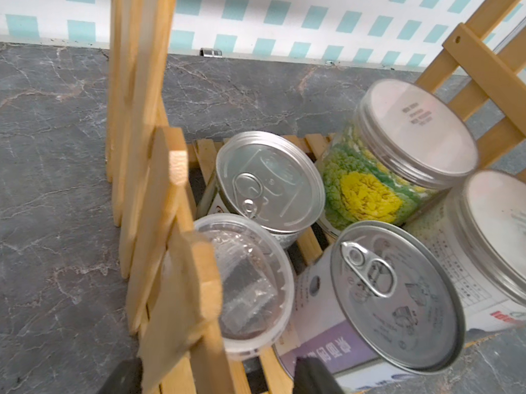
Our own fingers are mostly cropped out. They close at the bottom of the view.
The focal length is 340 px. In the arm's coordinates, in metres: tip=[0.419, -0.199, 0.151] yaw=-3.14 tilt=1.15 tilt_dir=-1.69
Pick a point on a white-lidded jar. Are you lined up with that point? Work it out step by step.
White-lidded jar: pixel (504, 242)
Spot straight below the gripper: (213, 379)
Gap right in the image ≈ 0.171 m
Gap up in the image ≈ 0.074 m
Image right, in the arm's axes = (cos(yaw), sin(yaw)) = (cos(-3.14), sin(-3.14)) = (-1.000, -0.002)
Image up, in the arm's axes = (-sin(yaw), cos(yaw)) = (0.002, -1.000)
Move = gap right × image right + gap up × image up = 0.171 × (-1.000, -0.002) + 0.074 × (0.002, -1.000) = (-0.171, -0.074) m
New position = tip + move = (0.419, -0.199) + (-0.171, -0.074) = (0.248, -0.273) m
Length of the move = √((-0.171)² + (-0.074)²) = 0.186 m
Lined up (within 0.02 m)? 0.186 ≥ 0.02, so no
